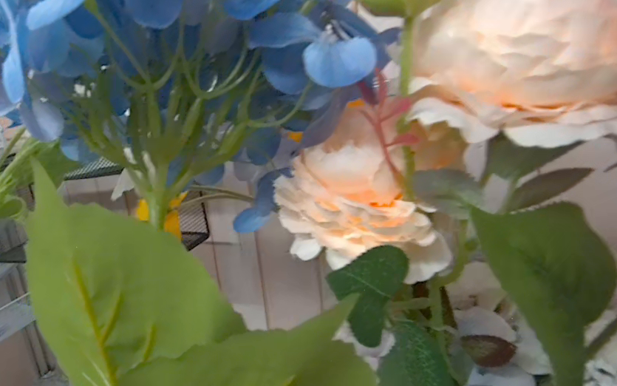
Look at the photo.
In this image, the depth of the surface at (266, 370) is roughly 143 millimeters.
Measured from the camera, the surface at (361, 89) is 178 millimeters away.
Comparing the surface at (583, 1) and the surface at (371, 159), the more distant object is the surface at (371, 159).
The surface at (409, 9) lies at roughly 162 millimeters from the camera.
